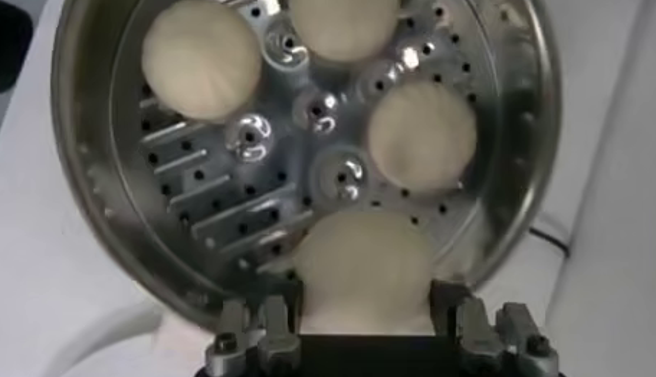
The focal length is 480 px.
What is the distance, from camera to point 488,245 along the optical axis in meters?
0.30

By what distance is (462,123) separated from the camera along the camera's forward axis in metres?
0.32

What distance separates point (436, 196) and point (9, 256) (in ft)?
1.35

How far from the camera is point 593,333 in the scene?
46.7cm

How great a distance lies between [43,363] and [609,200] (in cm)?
60.2

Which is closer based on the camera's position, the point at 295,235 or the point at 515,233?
the point at 515,233

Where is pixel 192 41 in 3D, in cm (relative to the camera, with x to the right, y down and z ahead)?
(-8.3, -9.1, 29.5)

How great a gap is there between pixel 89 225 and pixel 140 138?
91 mm

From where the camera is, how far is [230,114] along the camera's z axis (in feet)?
1.10

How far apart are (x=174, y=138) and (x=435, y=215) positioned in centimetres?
19.4

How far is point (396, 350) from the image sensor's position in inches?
6.22

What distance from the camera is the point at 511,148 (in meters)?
0.32

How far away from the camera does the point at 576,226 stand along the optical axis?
1.739 ft

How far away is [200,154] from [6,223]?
266 millimetres

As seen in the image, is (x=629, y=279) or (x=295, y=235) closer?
(x=295, y=235)

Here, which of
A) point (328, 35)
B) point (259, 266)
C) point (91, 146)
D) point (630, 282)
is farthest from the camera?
point (630, 282)

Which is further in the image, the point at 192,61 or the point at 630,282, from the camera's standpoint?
the point at 630,282

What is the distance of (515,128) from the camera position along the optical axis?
0.31 metres

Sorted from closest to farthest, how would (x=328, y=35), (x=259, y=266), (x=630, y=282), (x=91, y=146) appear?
(x=91, y=146)
(x=328, y=35)
(x=259, y=266)
(x=630, y=282)

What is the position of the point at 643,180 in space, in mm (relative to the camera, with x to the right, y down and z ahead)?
(318, -8, 467)

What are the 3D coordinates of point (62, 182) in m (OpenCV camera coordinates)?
(-0.260, -0.006, 0.474)

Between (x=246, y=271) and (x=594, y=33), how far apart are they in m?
0.47

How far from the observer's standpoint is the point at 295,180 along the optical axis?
34.6 centimetres
